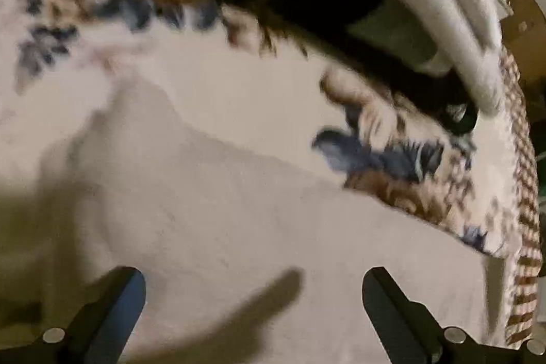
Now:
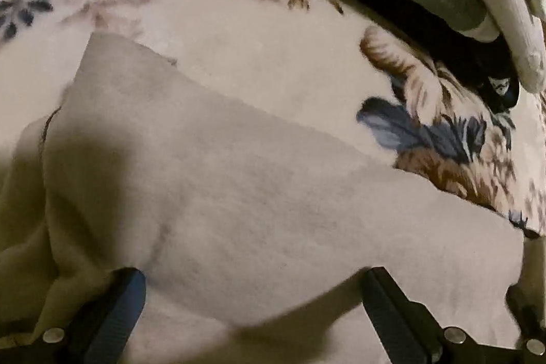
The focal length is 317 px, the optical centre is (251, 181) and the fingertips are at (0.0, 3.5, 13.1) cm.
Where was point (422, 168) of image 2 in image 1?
[370, 188]
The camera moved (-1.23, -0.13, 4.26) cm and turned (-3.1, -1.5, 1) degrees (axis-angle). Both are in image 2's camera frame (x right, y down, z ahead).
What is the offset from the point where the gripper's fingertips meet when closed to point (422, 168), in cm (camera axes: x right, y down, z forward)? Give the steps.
In image 1: (370, 188)
Lens distortion: too large to triangulate
Estimated depth ≈ 17.1 cm
Right of the camera ≈ 10.3 cm
Down from the camera ≈ -0.8 cm
From the fingertips = (right, down, depth) - fingertips = (10.3, -0.8, 17.1) - (0.0, 3.5, 13.1) = (10.3, -4.3, 4.0) cm
Between the fingers? no
